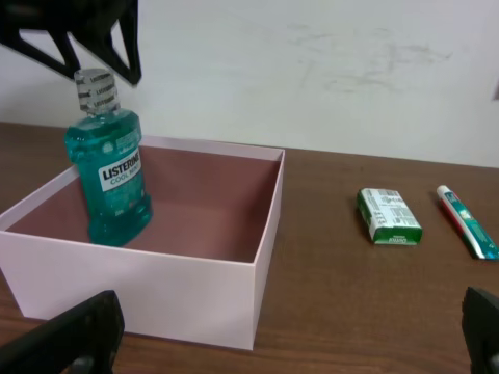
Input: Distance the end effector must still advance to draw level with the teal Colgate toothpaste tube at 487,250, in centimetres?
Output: 25.0
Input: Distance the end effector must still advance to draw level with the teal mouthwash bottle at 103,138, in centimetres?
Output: 21.1
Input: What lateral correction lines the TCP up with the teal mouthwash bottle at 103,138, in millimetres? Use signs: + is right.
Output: -159
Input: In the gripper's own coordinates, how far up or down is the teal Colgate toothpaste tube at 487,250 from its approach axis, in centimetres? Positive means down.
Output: 15.7
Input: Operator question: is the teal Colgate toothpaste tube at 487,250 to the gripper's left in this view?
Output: No
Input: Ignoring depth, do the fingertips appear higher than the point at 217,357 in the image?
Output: Yes
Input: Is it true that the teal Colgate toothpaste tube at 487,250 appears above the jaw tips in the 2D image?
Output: Yes
